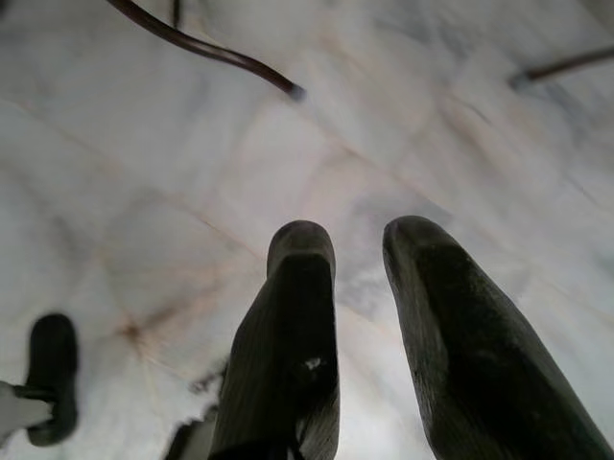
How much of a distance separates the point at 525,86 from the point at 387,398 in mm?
710

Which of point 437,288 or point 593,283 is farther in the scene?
point 593,283

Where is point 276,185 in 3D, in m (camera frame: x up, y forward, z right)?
(0.073, 0.685, -0.053)

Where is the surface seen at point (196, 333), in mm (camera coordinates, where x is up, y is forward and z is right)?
(-176, 630, -181)

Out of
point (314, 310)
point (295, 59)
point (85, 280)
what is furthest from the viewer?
point (295, 59)

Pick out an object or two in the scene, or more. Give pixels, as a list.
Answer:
- floor [144,193]

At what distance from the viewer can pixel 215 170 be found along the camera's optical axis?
680 millimetres

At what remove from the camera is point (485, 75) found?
82.7 cm

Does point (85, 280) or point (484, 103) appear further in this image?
point (484, 103)

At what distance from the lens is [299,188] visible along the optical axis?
68.7 cm

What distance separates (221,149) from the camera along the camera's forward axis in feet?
2.260

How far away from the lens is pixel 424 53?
0.814 metres

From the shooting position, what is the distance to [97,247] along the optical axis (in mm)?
637

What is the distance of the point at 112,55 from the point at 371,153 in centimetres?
58.6

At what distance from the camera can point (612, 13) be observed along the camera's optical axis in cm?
87.6

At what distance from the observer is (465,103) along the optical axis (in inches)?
31.43

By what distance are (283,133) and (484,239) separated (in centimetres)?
42.1

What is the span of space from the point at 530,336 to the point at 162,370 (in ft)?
2.138
